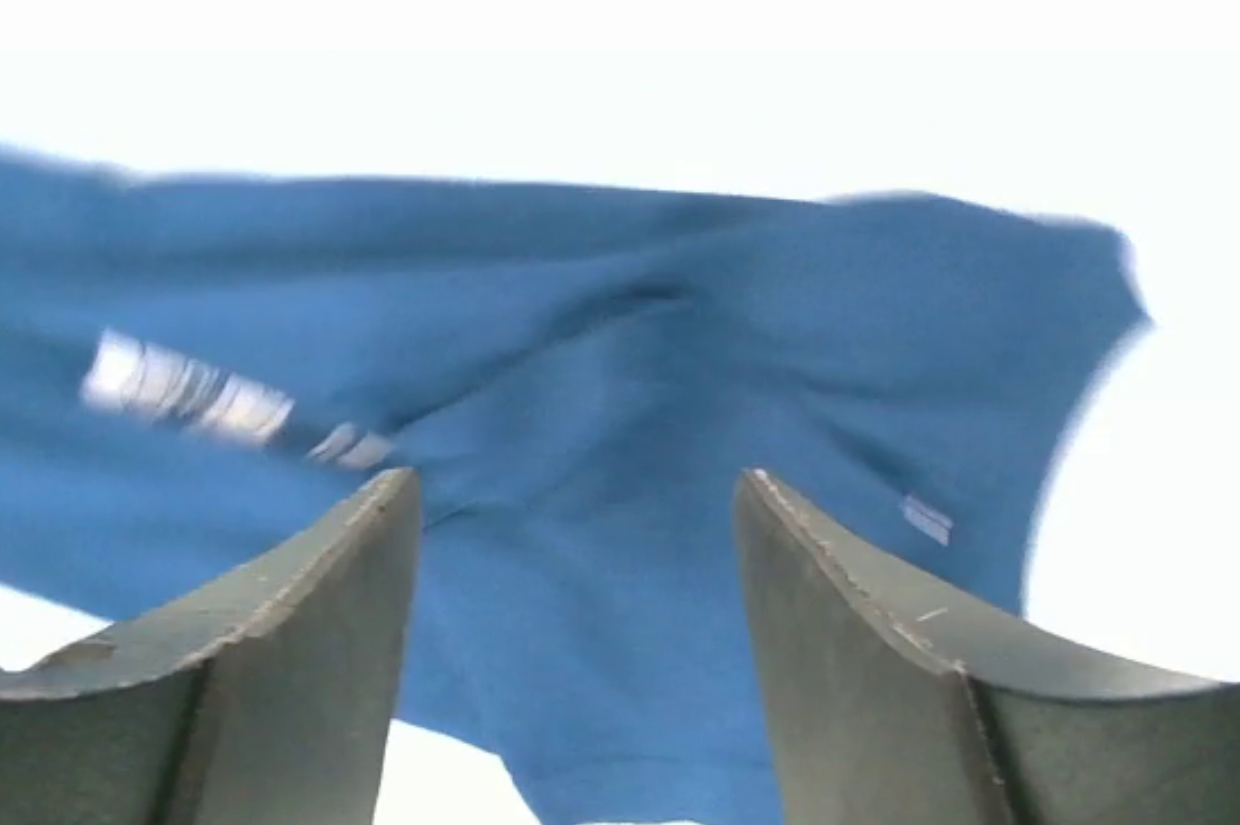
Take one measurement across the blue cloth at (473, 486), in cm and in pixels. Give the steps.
Actual span ≈ 20.9 cm
Endpoints: (457, 736), (494, 184)
Span in the image = √((494 − 457)² + (736 − 184)²) = 553 px
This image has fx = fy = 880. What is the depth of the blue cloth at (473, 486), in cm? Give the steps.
Depth = focal length × actual span / span in the image = 880 × 20.9 / 553 = 33.3 cm
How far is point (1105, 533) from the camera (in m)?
0.295
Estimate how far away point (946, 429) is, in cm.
28.8
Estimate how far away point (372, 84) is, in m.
0.323
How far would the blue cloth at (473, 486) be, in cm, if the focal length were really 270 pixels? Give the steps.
Depth = focal length × actual span / span in the image = 270 × 20.9 / 553 = 10.2 cm
